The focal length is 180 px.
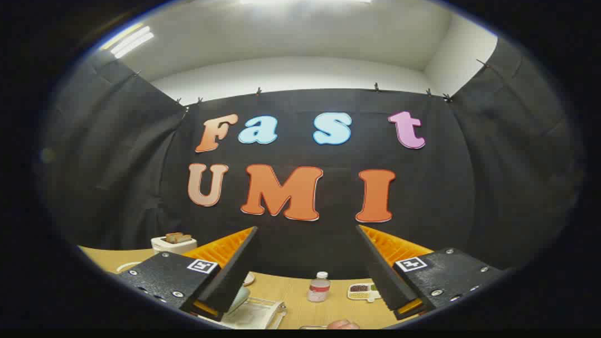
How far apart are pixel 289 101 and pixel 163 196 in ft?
2.902

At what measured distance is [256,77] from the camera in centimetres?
135.6

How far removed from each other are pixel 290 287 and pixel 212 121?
941mm

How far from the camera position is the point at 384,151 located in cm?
67.6

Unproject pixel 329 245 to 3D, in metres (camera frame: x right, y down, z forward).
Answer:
(0.109, 0.332, 0.633)

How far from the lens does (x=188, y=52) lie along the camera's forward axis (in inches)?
46.54

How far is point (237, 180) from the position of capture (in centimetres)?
75.8

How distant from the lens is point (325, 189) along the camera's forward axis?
68.1 cm

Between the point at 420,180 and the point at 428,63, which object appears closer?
the point at 420,180

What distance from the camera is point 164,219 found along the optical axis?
760 millimetres

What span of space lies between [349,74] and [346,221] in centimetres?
139.4

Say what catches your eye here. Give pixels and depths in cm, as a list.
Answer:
- small bottle [320,287]: 38.0 cm
- desk [286,293]: 44.5 cm

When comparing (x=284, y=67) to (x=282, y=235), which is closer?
(x=282, y=235)

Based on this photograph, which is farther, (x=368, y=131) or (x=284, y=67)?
(x=284, y=67)

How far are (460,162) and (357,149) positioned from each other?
50.2cm

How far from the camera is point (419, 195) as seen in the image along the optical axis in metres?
0.608

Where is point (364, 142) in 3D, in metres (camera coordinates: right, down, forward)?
(0.256, -0.122, 0.698)

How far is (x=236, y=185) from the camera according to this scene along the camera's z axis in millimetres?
753
